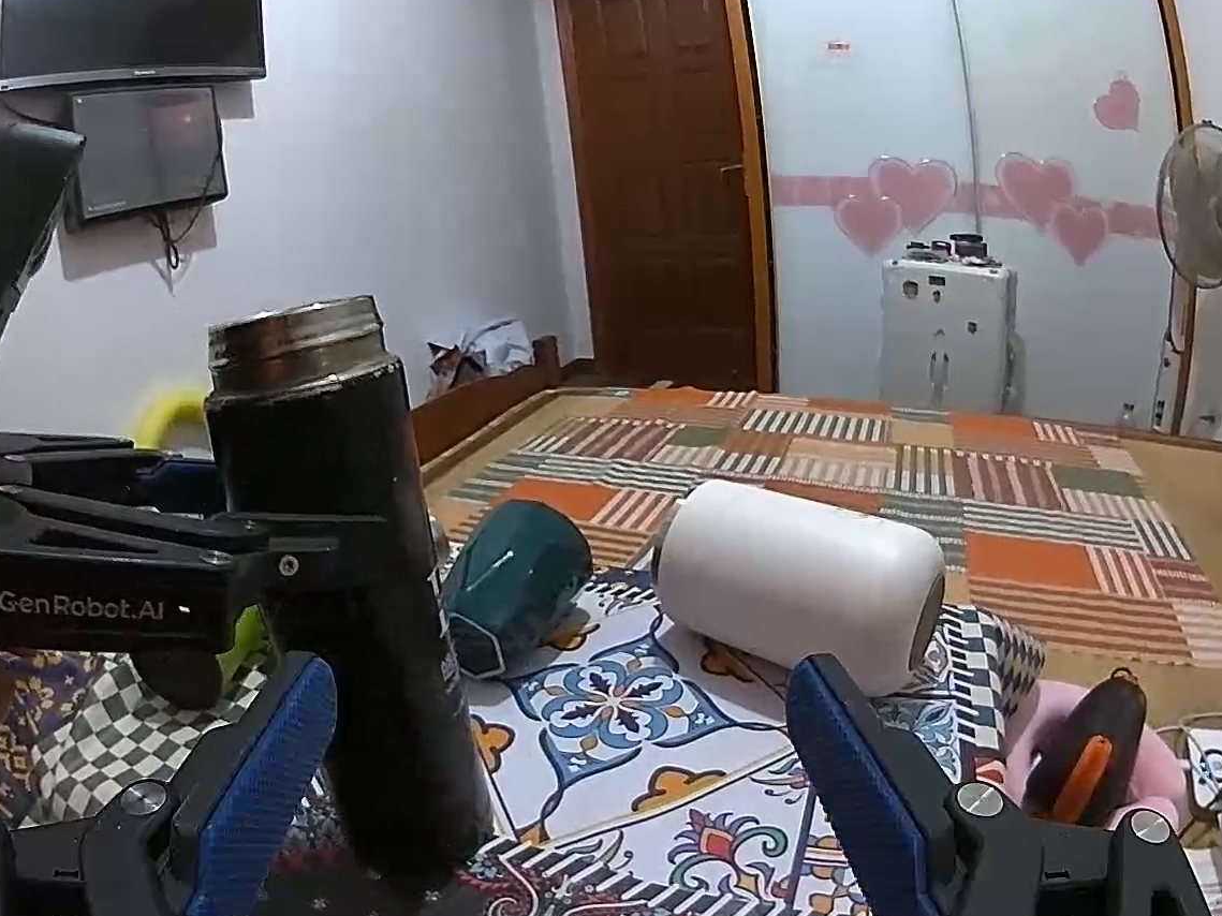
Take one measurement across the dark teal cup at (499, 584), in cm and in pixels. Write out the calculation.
Actual size ≈ 6.5 cm
Edge pixels: (457, 556), (558, 624)
Size in the image = √((558 − 457)² + (624 − 556)²) = 122 px
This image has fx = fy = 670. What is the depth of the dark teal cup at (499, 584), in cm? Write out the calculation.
Depth = focal length × actual size / size in the image = 670 × 6.5 / 122 = 35.7 cm
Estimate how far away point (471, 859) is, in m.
0.232
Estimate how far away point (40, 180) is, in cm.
8.0
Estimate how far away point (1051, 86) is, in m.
1.295
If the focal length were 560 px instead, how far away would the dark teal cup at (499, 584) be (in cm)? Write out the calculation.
Depth = focal length × actual size / size in the image = 560 × 6.5 / 122 = 29.8 cm
